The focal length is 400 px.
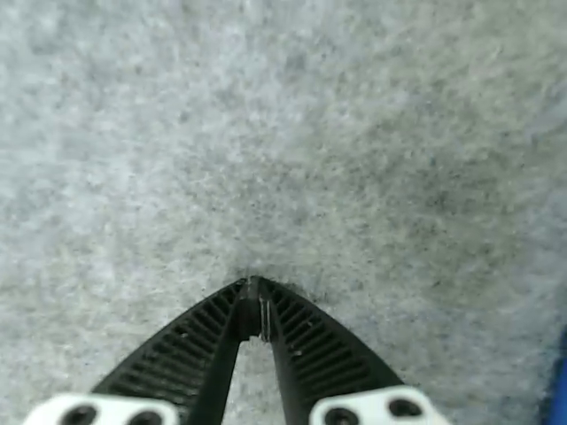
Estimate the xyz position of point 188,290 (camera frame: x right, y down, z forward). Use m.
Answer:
(-0.025, 0.024, 0.119)

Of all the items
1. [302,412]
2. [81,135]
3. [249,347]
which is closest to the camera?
[302,412]

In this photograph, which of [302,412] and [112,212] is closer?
[302,412]

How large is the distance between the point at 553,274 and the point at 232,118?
99 mm

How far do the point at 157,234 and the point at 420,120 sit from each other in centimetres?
7.4

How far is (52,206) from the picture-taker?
10.8 cm

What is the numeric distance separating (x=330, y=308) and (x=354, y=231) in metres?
0.027

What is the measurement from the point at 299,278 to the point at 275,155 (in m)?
0.038

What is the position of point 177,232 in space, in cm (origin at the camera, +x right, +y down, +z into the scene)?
(-2.6, 0.6, 11.0)

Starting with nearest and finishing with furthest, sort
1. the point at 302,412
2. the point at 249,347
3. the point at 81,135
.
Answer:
the point at 302,412
the point at 81,135
the point at 249,347

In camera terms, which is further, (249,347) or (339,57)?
(249,347)

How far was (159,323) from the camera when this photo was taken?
12.5 cm

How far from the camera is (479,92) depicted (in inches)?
3.70

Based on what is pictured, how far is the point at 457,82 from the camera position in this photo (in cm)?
9.3

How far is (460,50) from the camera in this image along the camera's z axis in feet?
0.296

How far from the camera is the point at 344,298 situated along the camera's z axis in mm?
119

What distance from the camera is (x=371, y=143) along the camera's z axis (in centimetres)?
9.9

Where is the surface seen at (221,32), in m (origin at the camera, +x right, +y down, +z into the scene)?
(-0.012, -0.039, 0.088)

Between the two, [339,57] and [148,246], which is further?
[148,246]

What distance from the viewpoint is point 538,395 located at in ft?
0.441

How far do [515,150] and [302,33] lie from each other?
5.9 centimetres

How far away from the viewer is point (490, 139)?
0.098m

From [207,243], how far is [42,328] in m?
0.063
